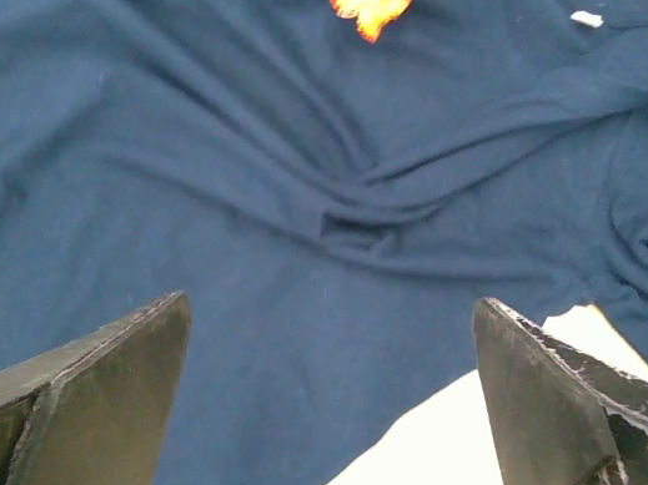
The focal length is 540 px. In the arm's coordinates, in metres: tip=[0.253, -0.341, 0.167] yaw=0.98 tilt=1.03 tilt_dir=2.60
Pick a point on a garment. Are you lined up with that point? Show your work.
Garment: pixel (122, 131)
Spot straight below the gripper: (359, 316)
Gap right in the image: about -0.137 m
Gap up in the image: about 0.103 m
Image right, in the arm's axes = (cos(yaw), sin(yaw)) = (cos(0.98), sin(0.98)) = (0.557, 0.830)
Image up, in the arm's axes = (-sin(yaw), cos(yaw)) = (-0.830, 0.557)
Move = gap right * image right + gap up * image up = -0.137 * (0.557, 0.830) + 0.103 * (-0.830, 0.557) = (-0.162, -0.056) m
New position = tip + move = (0.253, -0.341) + (-0.162, -0.056) = (0.091, -0.397) m
Length of the move = sqrt((-0.162)^2 + (-0.056)^2) = 0.171 m
Lined up (within 0.02 m)? 0.171 >= 0.02, so no
